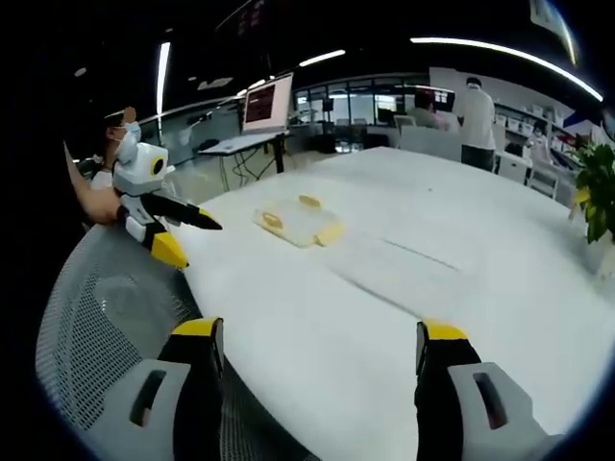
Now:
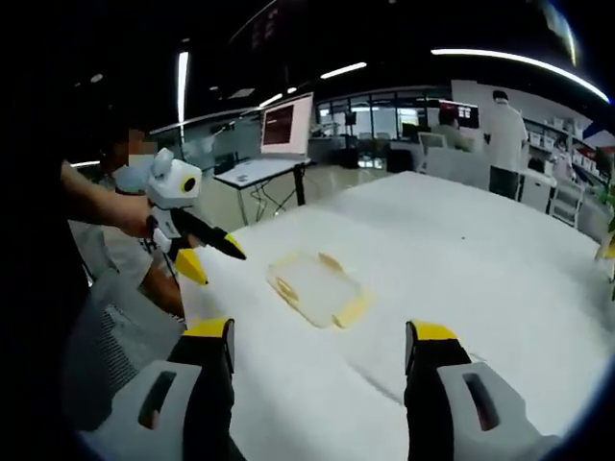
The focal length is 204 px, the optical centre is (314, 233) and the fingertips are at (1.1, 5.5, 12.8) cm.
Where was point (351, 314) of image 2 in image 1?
[330, 236]
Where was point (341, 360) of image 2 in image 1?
[323, 268]
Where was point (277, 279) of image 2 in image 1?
[263, 215]
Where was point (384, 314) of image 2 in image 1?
[361, 236]
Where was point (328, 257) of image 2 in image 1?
[308, 198]
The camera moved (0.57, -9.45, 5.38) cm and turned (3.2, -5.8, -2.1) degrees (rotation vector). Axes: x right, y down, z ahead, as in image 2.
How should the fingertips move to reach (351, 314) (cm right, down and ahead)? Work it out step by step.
Match in image 1: (330, 236)
Lens distortion: too large to triangulate
Estimated depth ~ 28.3 cm
Right of the camera ~ 5.4 cm
Down from the camera ~ 12.0 cm
From the fingertips = (right, down, depth) - fingertips = (5.4, 12.0, 28.3) - (1.1, 5.5, 12.8) = (4.3, 6.5, 15.5) cm
If I closed now, would that point be between the fingertips? no
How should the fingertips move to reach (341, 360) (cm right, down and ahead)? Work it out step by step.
Match in image 1: (323, 268)
Lens distortion: too large to triangulate
Estimated depth ~ 22.0 cm
Right of the camera ~ 3.4 cm
Down from the camera ~ 16.0 cm
From the fingertips = (right, down, depth) - fingertips = (3.4, 16.0, 22.0) - (1.1, 5.5, 12.8) = (2.3, 10.5, 9.2) cm
If I closed now, would that point be between the fingertips? no
